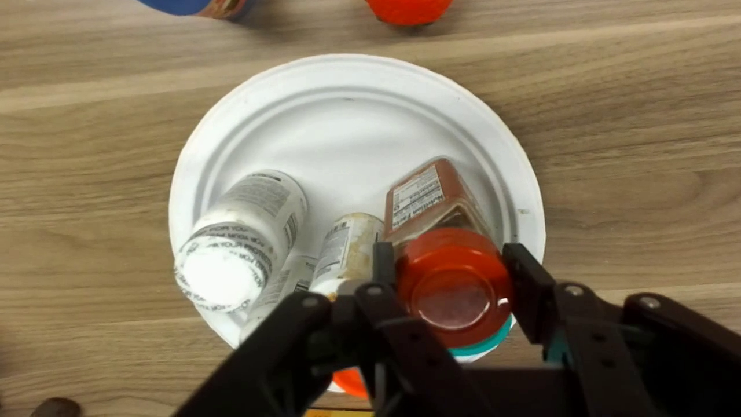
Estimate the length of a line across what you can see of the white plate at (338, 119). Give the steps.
Actual size ≈ 18.4 cm
Edge pixels: (181, 152), (527, 158)
Apparent size = sqrt((527 - 181)^2 + (158 - 152)^2) = 346 px
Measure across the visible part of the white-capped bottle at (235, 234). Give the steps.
Actual size ≈ 4.3 cm
Edge pixels: (206, 211), (279, 270)
Apparent size = sqrt((279 - 206)^2 + (270 - 211)^2) = 94 px
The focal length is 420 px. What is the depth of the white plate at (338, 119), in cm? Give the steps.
Depth = focal length * actual size / apparent size = 420 * 18.4 / 346 = 22.3 cm
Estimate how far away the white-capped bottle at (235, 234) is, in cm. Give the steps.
Depth = focal length * actual size / apparent size = 420 * 4.3 / 94 = 19.2 cm
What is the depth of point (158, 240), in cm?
27.8
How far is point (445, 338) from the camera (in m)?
0.156
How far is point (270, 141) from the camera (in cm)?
23.9
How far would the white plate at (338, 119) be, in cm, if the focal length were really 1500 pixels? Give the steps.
Depth = focal length * actual size / apparent size = 1500 * 18.4 / 346 = 79.8 cm
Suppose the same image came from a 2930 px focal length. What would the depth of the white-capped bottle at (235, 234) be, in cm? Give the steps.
Depth = focal length * actual size / apparent size = 2930 * 4.3 / 94 = 134.0 cm
